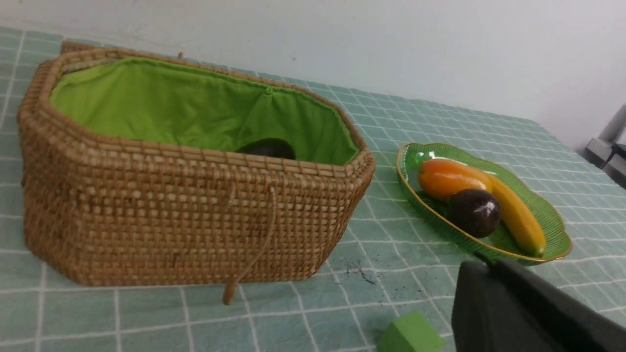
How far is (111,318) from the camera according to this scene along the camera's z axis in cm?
32.3

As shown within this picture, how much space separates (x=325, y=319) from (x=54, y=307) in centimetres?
20.8

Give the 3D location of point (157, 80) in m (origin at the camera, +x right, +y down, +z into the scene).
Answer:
(-0.145, -0.093, 0.406)

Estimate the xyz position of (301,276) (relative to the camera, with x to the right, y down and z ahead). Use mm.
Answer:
(-13, 85, 394)

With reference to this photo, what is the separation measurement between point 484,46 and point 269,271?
74.0 cm

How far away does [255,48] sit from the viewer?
0.754 metres

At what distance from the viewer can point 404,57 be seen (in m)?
0.859

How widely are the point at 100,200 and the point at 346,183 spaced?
17.2 centimetres

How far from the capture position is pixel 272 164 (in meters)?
0.319

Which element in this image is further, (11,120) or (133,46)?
(133,46)

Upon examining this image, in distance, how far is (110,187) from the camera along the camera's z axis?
276 mm

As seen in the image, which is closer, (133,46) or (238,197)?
(238,197)

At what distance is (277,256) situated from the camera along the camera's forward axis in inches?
14.35

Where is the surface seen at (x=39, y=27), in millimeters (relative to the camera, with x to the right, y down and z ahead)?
(-387, -217, 621)

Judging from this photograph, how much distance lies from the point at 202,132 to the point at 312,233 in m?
0.172

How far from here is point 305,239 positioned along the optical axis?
14.29 inches

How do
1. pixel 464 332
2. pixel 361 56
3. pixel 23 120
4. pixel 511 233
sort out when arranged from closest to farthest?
pixel 464 332 < pixel 23 120 < pixel 511 233 < pixel 361 56

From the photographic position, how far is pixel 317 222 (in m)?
0.352

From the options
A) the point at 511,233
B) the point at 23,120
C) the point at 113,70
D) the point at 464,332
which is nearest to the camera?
the point at 464,332

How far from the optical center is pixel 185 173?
0.290 metres

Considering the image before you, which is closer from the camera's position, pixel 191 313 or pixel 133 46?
pixel 191 313

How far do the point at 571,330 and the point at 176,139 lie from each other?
0.416m

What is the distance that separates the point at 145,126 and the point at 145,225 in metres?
0.163
